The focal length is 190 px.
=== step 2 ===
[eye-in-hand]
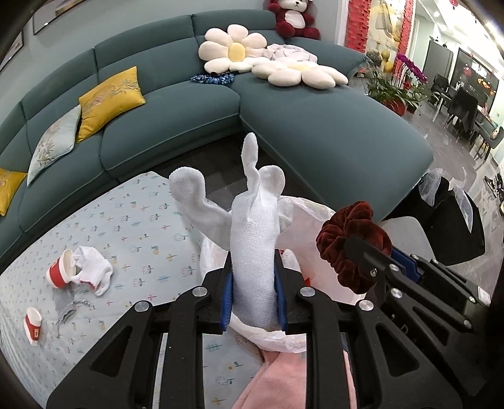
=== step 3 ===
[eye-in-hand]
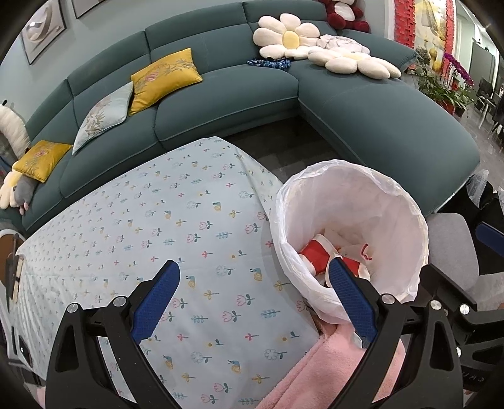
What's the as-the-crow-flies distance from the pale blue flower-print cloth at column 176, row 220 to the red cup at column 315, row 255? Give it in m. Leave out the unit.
0.279
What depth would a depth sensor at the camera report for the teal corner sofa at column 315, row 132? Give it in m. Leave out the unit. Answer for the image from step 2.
0.573
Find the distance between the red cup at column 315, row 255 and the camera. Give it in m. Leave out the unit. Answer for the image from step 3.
0.378
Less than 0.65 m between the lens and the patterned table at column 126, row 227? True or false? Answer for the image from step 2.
True.
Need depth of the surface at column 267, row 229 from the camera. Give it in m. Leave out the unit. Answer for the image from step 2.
0.100
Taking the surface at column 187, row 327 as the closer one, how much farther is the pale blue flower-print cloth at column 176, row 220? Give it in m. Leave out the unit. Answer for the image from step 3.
0.106
